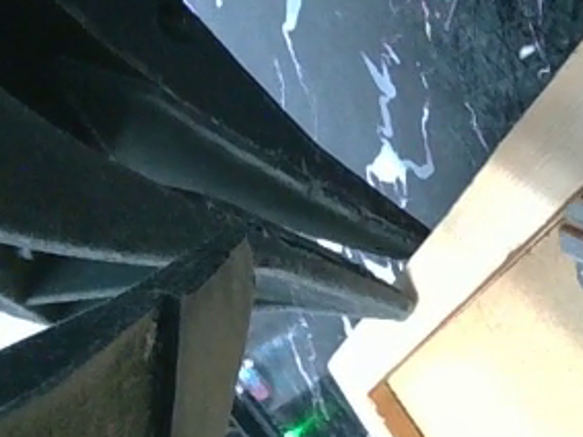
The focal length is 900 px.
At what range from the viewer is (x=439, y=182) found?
8.17 inches

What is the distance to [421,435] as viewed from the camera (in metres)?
0.26

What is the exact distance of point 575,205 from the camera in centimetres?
14.4

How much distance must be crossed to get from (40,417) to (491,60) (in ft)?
0.38

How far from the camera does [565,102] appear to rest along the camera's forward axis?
0.408 feet

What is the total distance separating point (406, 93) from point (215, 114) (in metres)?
0.05

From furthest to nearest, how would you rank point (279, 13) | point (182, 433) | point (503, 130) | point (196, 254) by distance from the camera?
point (279, 13), point (503, 130), point (196, 254), point (182, 433)

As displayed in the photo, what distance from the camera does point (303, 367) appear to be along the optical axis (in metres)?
0.37

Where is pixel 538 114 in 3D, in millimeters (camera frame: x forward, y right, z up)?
(131, 38, 16)

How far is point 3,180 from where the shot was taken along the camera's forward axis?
14.0 centimetres

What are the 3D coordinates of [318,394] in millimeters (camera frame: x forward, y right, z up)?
(373, 12, -71)

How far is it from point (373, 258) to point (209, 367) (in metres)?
0.10

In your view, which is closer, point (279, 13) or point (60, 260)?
point (60, 260)

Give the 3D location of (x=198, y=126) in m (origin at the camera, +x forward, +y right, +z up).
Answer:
(0.167, -0.016, 0.017)

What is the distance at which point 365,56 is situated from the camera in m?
0.21

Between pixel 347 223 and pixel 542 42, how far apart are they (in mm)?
57

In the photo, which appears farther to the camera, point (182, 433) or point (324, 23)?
point (324, 23)

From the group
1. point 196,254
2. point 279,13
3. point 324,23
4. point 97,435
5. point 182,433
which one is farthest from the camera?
point 279,13

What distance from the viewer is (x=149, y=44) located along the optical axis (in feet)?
0.52

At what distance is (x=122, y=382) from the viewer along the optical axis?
9.8 centimetres

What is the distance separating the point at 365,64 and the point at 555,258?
0.07 metres

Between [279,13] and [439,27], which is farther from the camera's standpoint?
[279,13]

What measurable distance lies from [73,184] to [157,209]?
17mm
